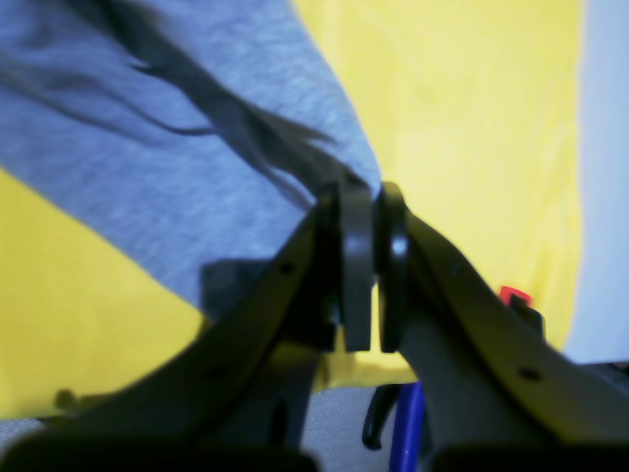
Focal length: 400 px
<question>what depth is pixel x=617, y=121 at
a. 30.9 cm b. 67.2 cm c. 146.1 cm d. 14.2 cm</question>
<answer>a</answer>
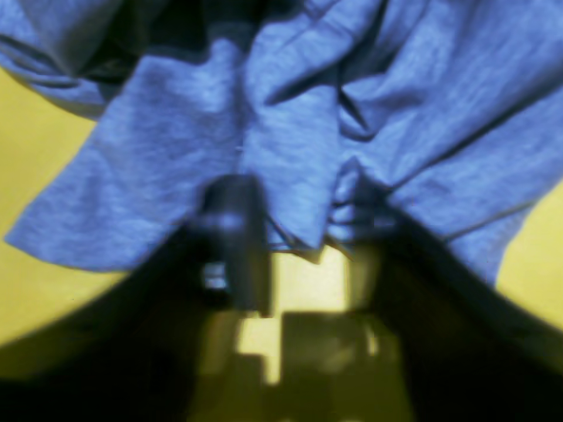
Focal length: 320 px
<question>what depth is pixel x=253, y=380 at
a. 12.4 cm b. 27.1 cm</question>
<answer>a</answer>
